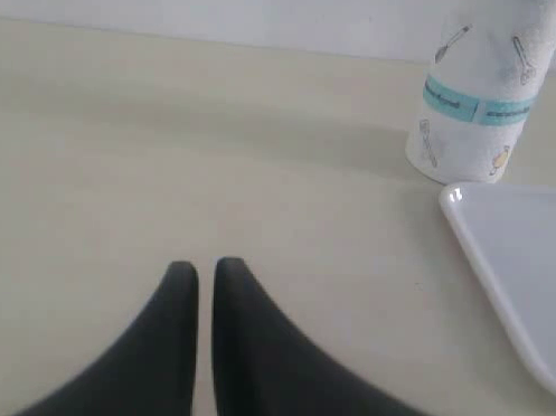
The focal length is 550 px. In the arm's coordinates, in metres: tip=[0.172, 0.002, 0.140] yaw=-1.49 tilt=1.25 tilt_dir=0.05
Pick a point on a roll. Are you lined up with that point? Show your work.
Roll: at (495, 57)
Where the gripper would land if lowered straight down: below the picture
Offset right in the picture ≈ 0.206 m
Offset up in the picture ≈ 0.282 m
Picture right, in the arm's axes = (cos(yaw), sin(yaw)) = (cos(-1.49), sin(-1.49)) = (0.081, -0.997)
Picture up, in the arm's axes = (-sin(yaw), cos(yaw)) = (0.997, 0.081)
Move = offset right × picture right + offset up × picture up = 0.206 × (0.081, -0.997) + 0.282 × (0.997, 0.081) = (0.298, -0.183) m
Target = tip + move = (0.172, 0.002) + (0.298, -0.183) = (0.470, -0.181) m
Distance to move = √(0.298² + (-0.183)²) = 0.350 m
Lined up (within 0.02 m)? 0.350 ≥ 0.02, so no
